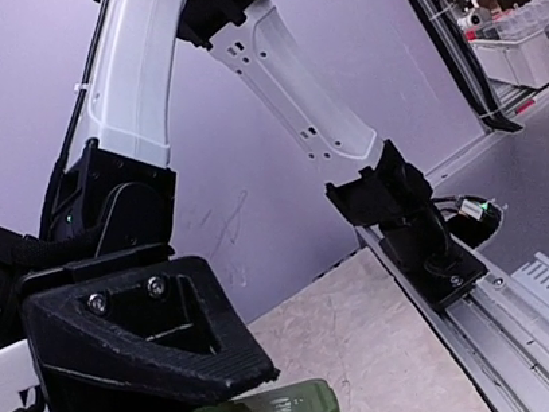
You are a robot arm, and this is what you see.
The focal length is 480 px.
[request] pixel (540, 34) further from lens than pixel (358, 214)
(A) No
(B) Yes
[reply] B
[request] whats closer to the camera pixel (47, 339) or pixel (328, 405)
(A) pixel (47, 339)
(B) pixel (328, 405)
[reply] B
[request] What's the distance to pixel (183, 49) from the camera position?
(A) 6644mm
(B) 664mm
(C) 1431mm
(D) 3084mm
[reply] B
[request] checking depth order, pixel (398, 251) or pixel (176, 111) nearer the camera?
(A) pixel (398, 251)
(B) pixel (176, 111)
[reply] A
